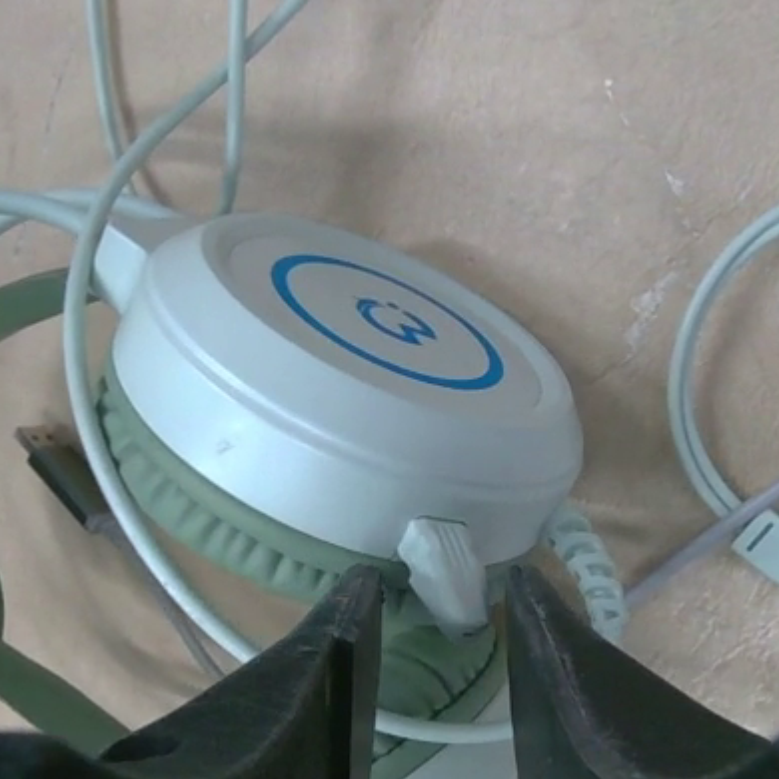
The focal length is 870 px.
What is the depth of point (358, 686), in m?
0.11
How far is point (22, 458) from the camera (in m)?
0.32
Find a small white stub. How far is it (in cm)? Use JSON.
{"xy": [444, 568], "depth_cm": 14.4}
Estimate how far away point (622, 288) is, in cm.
20.9
